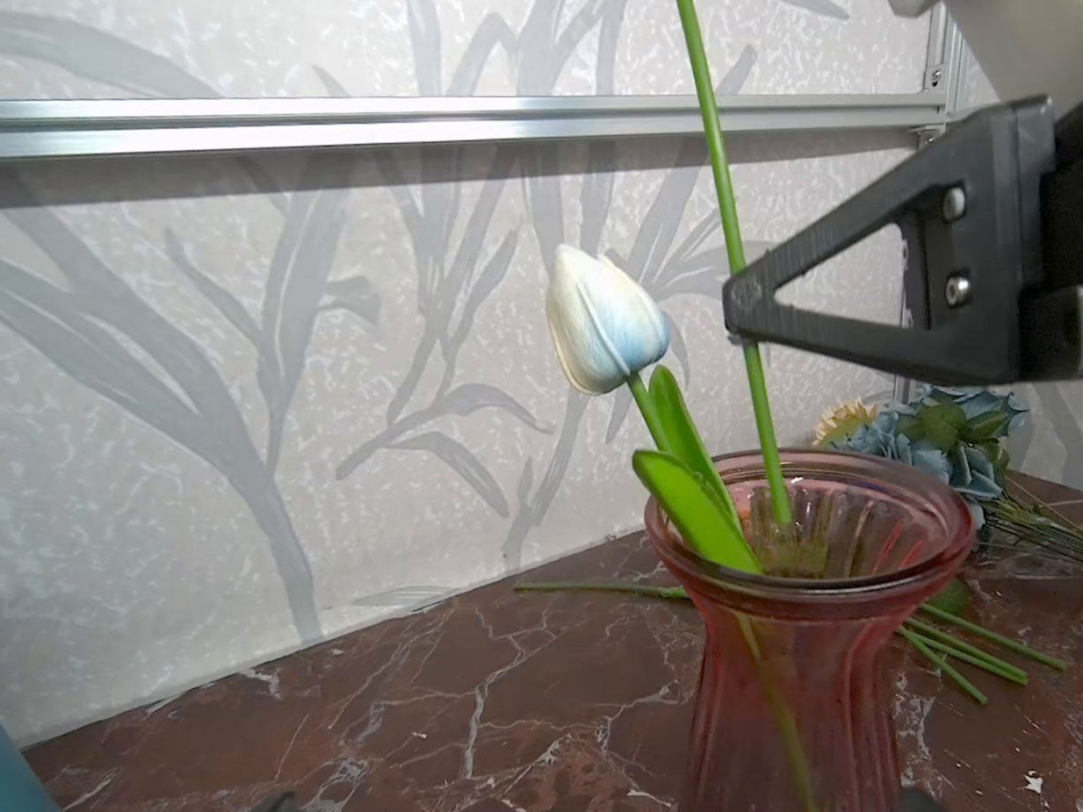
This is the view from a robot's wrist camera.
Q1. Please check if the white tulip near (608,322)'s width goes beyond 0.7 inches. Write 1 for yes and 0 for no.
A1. 1

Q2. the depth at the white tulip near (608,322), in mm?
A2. 176 millimeters

